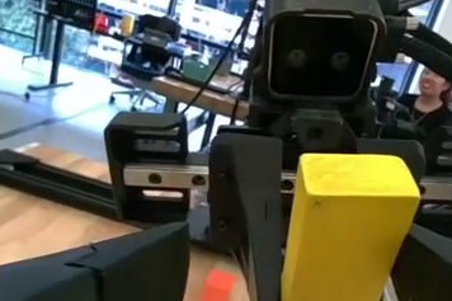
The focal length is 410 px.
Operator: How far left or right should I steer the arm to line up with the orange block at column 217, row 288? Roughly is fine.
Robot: For the orange block at column 217, row 288: 0.05 meters to the left.
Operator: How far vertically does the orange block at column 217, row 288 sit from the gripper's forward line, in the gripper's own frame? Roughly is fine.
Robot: Nudge it 0.24 meters down.
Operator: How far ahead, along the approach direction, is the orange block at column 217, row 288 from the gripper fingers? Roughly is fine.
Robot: Approx. 0.30 meters.
